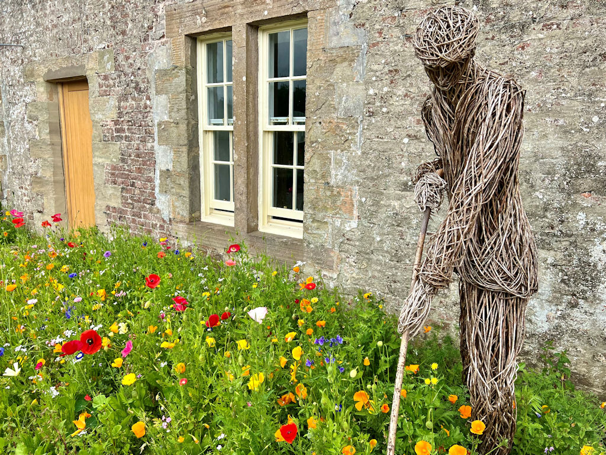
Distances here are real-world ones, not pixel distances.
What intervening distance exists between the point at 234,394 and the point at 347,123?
2.38 m

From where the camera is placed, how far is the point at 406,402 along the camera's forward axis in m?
2.13

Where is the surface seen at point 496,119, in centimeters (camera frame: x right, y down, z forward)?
(75, -41, 166)

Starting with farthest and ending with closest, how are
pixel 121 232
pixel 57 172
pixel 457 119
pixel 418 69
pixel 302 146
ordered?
pixel 57 172 > pixel 121 232 > pixel 302 146 > pixel 418 69 > pixel 457 119

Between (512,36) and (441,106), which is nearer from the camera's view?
(441,106)

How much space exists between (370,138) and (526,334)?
1.85 metres

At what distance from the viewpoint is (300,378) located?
237 cm

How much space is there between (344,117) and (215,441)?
2590 millimetres

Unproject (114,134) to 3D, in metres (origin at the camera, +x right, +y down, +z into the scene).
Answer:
(-2.42, -1.19, 5.52)

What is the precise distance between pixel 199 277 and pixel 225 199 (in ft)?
3.92

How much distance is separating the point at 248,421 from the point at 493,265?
1.30 m

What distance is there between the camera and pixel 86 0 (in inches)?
214

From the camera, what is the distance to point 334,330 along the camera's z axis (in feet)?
9.55

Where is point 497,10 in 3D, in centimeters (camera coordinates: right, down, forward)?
(129, -144, 286)

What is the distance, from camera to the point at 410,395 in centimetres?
211

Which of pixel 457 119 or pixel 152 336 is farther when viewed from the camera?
pixel 152 336

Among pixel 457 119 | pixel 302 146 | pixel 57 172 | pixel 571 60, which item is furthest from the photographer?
pixel 57 172

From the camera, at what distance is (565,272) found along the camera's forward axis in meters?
2.82

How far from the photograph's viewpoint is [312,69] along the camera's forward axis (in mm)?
3689

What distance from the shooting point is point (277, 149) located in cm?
436

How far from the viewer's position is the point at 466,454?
167 cm

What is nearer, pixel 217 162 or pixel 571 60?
pixel 571 60

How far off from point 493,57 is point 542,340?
6.43 feet
